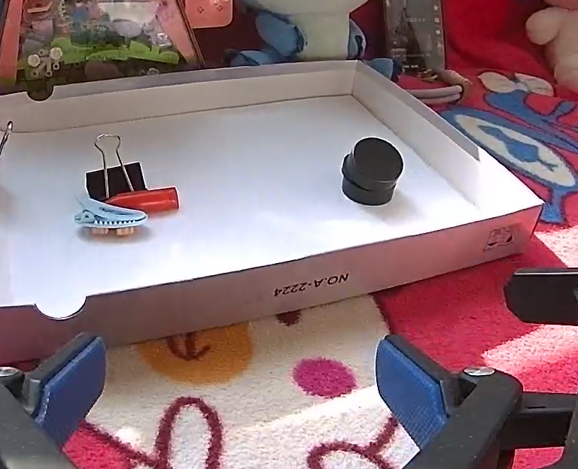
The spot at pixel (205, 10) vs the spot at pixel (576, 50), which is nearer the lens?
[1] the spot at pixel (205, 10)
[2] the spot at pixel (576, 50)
[1]
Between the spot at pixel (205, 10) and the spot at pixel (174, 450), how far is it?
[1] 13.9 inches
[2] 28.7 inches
[1]
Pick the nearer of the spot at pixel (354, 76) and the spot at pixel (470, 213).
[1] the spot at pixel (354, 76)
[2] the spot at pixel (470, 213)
[2]
